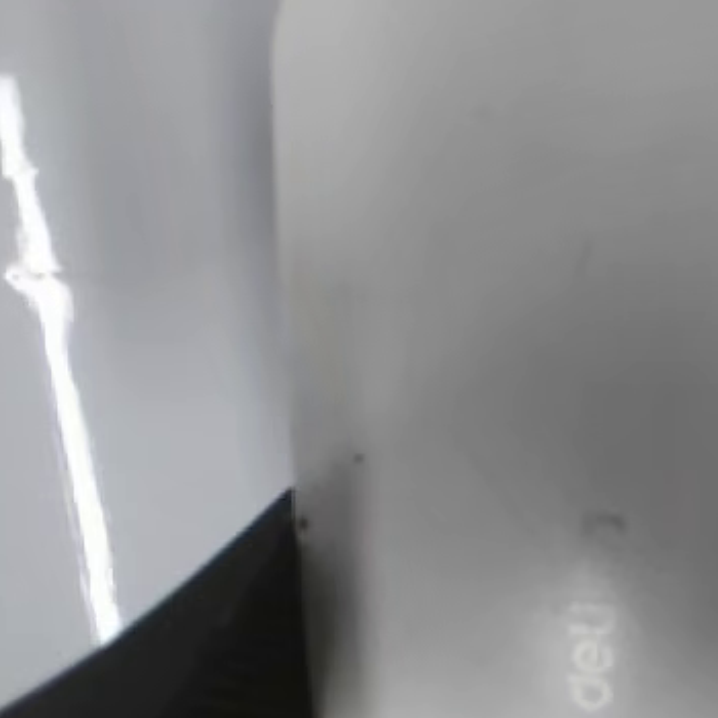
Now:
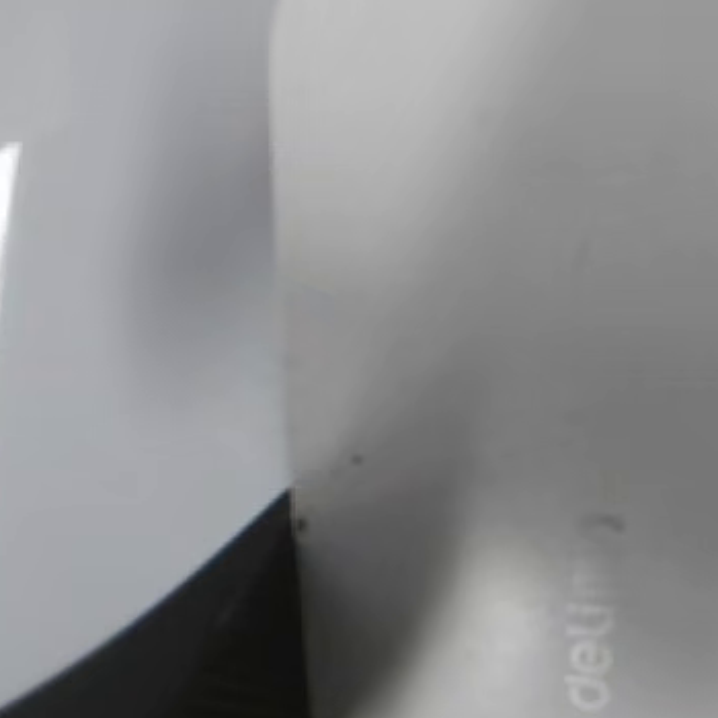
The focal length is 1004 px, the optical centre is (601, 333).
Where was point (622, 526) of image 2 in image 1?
moved
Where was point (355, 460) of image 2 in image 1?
moved
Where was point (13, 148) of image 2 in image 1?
out of view
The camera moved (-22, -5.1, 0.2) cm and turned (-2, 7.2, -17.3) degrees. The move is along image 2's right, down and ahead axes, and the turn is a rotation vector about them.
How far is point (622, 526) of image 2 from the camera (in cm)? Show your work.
In image 1: it moved, so can't triangulate
Depth ≈ 9.7 cm
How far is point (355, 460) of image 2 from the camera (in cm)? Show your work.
In image 1: it moved, so can't triangulate
Depth ≈ 9.7 cm
